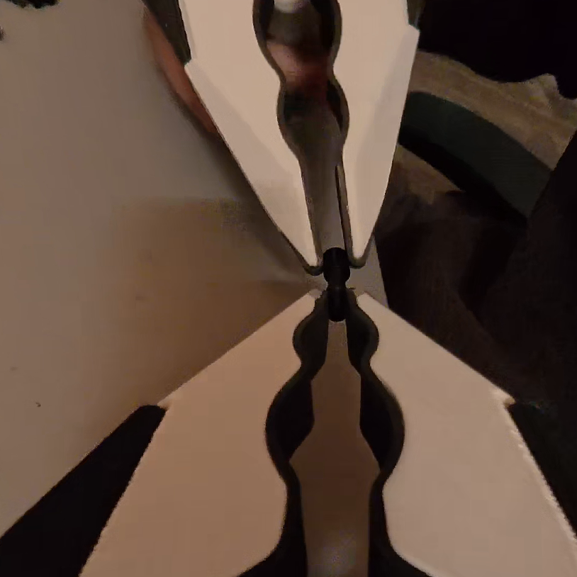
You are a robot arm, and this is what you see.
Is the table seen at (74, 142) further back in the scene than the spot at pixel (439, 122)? no
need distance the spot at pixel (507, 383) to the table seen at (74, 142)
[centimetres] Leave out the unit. 17.3
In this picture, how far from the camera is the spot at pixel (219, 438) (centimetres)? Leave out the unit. 8.8
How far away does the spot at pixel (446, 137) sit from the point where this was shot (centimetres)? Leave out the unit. 45.4
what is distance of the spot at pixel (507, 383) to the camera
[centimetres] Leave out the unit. 19.6
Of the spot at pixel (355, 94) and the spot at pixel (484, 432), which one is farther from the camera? spot at pixel (355, 94)
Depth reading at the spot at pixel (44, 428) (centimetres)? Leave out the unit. 15.3
